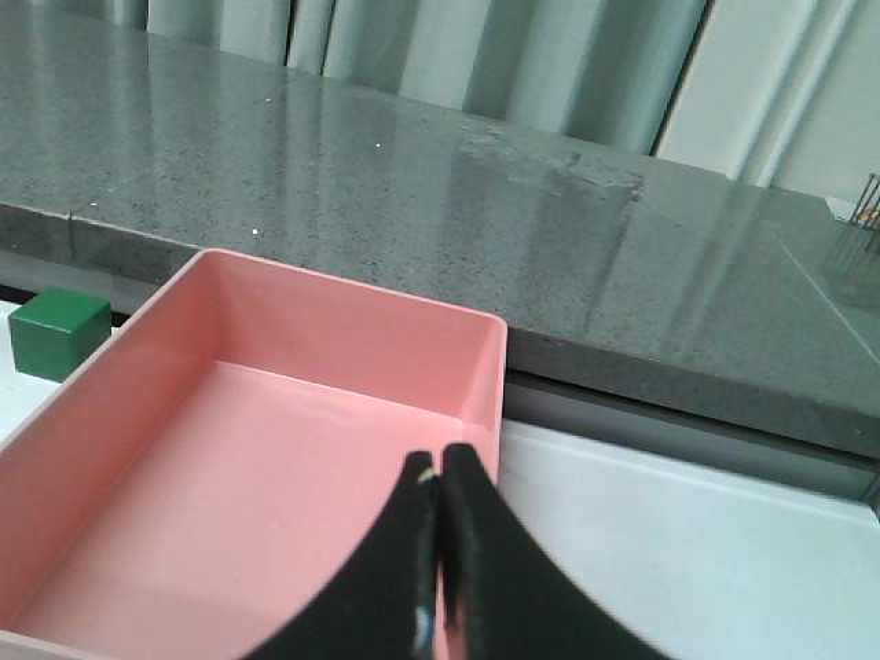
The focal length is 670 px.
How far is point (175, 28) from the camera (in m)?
1.092
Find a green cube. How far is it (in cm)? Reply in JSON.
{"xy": [62, 323], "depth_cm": 49.3}
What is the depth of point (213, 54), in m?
1.085
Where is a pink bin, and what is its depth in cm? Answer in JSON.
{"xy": [200, 477], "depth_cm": 45.2}
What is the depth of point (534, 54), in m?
1.104
